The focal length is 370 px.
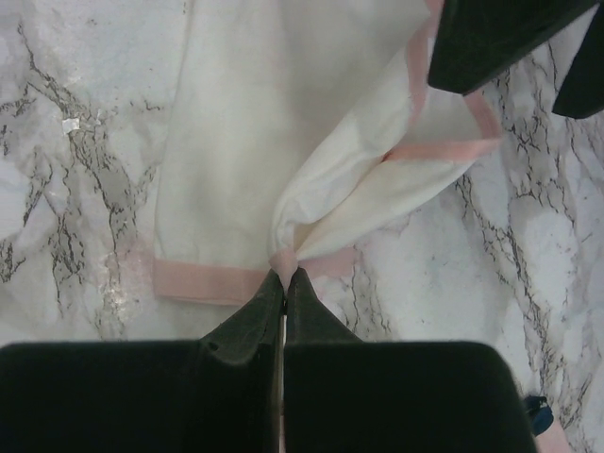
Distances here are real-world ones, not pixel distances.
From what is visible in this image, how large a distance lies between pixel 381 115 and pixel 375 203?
3.2cm

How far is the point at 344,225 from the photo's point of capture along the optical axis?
0.137m

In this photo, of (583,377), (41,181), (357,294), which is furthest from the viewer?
(583,377)

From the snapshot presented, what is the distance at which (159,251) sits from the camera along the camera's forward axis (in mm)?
176

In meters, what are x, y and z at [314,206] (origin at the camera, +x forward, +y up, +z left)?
(0.132, 0.008, -0.004)

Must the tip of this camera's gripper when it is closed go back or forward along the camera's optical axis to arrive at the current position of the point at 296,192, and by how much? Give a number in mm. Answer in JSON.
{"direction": "back", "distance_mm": 22}

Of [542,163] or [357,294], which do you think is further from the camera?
[542,163]

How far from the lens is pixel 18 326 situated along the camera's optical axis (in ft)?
0.532

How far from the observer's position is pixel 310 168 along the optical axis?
0.131 m

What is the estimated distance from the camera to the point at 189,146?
0.176 meters

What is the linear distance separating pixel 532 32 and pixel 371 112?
6.3cm

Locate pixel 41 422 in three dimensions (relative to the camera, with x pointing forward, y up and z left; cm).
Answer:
(3.0, -1.6, 2.2)

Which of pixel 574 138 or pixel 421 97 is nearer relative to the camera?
pixel 421 97

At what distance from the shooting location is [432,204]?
0.695ft

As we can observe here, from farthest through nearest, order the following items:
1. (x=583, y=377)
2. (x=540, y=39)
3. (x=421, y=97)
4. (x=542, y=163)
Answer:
(x=583, y=377) > (x=542, y=163) > (x=421, y=97) > (x=540, y=39)

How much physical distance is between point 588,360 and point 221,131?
11.09 inches

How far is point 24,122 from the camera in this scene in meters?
0.158

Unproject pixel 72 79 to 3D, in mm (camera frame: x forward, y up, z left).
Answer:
(161, 65, 102)

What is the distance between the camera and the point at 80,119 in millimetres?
163

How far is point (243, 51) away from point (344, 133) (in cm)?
8.2

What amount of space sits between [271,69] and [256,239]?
0.085 m

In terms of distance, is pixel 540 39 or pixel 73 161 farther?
pixel 73 161

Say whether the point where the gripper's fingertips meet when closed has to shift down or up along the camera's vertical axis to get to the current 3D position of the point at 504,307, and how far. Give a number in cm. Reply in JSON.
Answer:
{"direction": "down", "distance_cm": 3.0}

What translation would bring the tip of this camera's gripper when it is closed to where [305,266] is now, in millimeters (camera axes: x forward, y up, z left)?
(45, 0, -6)

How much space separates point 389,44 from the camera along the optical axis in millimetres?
198

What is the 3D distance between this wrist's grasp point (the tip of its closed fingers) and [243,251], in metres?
0.045

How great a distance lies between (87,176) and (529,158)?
0.807 feet
